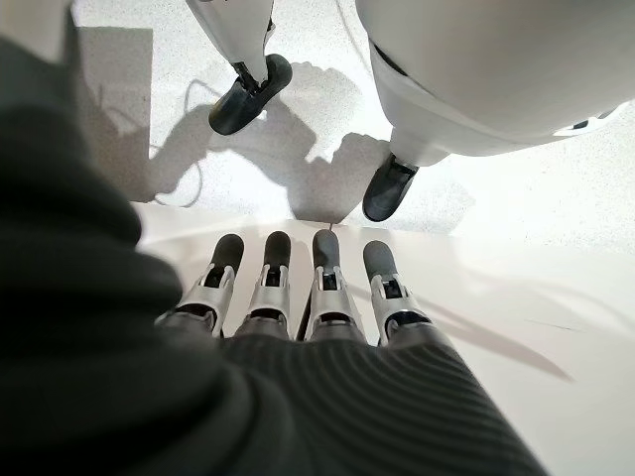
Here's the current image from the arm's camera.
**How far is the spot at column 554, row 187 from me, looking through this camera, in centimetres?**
53.0

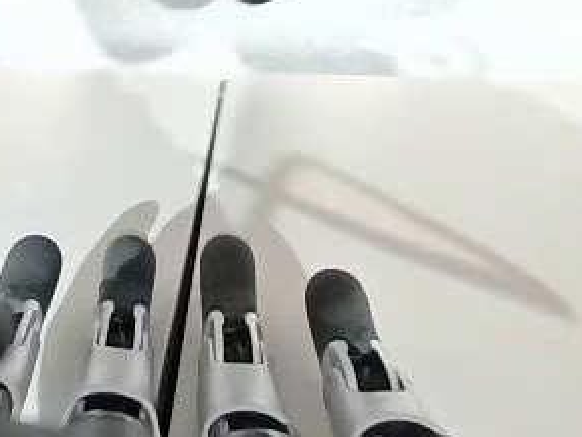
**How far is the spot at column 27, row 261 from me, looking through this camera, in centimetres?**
12.1

